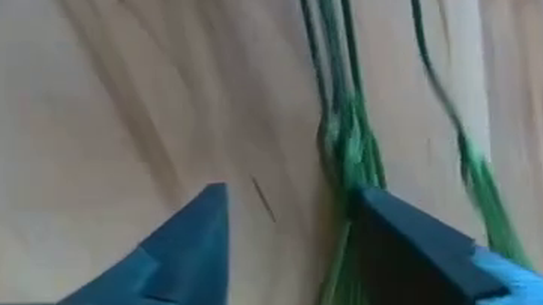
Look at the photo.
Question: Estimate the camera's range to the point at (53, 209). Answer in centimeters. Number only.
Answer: 10.9

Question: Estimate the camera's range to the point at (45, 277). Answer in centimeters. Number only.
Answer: 11.5

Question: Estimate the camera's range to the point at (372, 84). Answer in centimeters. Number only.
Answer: 12.5

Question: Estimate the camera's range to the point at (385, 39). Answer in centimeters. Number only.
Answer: 12.1

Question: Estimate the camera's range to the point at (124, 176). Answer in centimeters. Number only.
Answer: 11.1

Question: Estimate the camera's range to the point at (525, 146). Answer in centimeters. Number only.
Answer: 15.8

